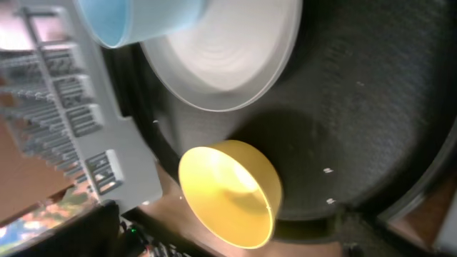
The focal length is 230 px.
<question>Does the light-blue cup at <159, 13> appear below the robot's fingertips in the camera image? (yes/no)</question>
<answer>No</answer>
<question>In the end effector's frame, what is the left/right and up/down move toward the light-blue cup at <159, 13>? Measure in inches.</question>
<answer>left: 2.1, up: 3.0</answer>
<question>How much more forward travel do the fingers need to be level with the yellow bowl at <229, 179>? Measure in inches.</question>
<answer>6.4</answer>
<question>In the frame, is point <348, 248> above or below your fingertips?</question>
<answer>Below</answer>
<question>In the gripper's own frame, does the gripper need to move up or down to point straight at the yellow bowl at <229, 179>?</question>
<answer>down</answer>
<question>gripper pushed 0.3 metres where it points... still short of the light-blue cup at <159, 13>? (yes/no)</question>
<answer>No</answer>
